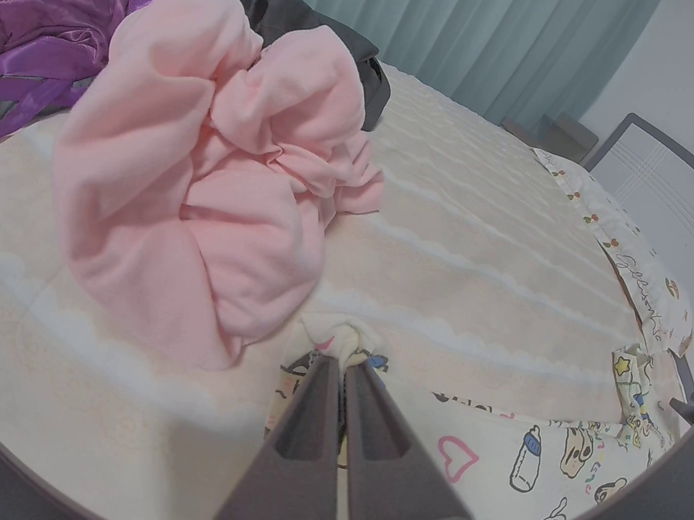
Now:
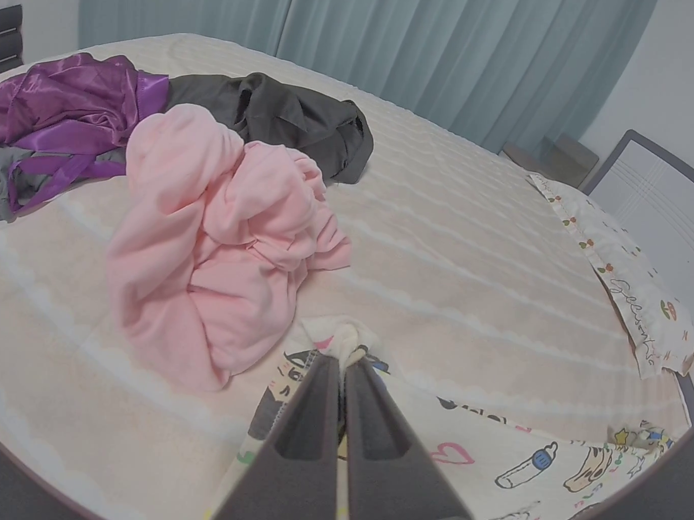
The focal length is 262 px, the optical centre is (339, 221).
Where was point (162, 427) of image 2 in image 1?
[144, 426]
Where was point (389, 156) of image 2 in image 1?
[401, 111]
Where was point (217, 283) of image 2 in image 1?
[229, 201]
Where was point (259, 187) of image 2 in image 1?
[296, 67]
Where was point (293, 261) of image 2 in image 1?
[331, 181]
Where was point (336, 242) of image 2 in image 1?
[368, 177]
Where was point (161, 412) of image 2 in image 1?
[141, 404]
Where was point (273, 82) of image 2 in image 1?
out of view
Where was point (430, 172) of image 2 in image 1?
[442, 132]
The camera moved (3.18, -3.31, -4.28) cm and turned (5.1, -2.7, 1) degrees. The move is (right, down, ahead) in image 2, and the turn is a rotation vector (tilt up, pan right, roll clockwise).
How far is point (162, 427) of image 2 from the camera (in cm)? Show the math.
Same point in image 1: (144, 426)
Lens distortion: too large to triangulate
Depth ≈ 10.6 cm
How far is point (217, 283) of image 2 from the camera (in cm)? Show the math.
Same point in image 1: (229, 201)
Lens distortion: too large to triangulate
Depth ≈ 13.6 cm
